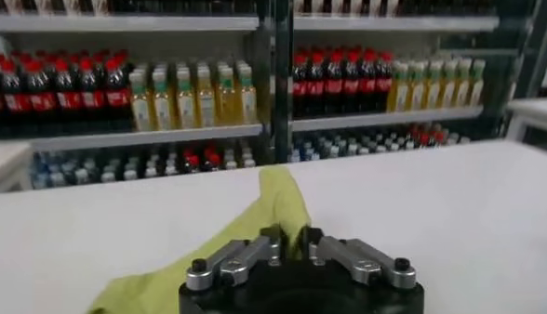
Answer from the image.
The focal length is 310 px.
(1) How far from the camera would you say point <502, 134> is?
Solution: 1263 mm
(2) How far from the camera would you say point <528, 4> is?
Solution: 1113 mm
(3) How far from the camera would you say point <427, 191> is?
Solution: 534 mm
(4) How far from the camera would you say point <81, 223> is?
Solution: 442 mm
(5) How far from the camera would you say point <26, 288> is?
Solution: 334 mm
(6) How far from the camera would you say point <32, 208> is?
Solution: 477 mm
